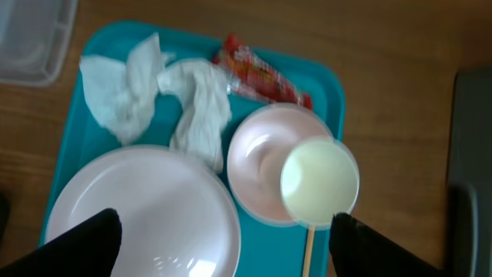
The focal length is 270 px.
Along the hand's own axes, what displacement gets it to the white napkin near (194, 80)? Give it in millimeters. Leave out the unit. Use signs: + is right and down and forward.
[-31, 0, 179]
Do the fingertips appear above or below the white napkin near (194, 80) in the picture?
below
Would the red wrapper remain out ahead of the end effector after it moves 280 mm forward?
no
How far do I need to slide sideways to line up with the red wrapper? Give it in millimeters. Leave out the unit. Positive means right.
37
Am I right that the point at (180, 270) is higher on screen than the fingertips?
no
